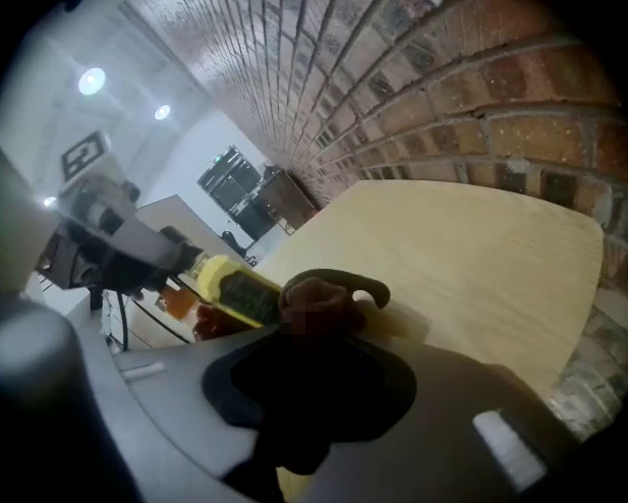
**Question:** What is the depth value of point (432,145)? Round it.
**Answer:** Roughly 7 inches from the viewpoint.

**Question:** If you measured from the camera, would point (402,270) or point (226,148) be closer?
**Answer:** Point (402,270) is closer.

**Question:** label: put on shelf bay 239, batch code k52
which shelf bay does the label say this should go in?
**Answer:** shelf bay 239

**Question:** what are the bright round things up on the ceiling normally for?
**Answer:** they're lights, used to light up the room.

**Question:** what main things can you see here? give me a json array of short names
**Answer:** ["brick wall", "wooden tabletop", "robot arm", "yellow and dark object", "dark green curved object", "black gripper part", "ceiling lights"]

**Question:** depth from camera for point (383,245)
Round it.
**Answer:** Around 9 inches.

**Question:** Determine whether the point at (318,301) is positioned farther from the camera than point (387,143).
**Answer:** No.

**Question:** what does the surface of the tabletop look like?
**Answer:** it's a pale, yellowish wood with a faint grain.

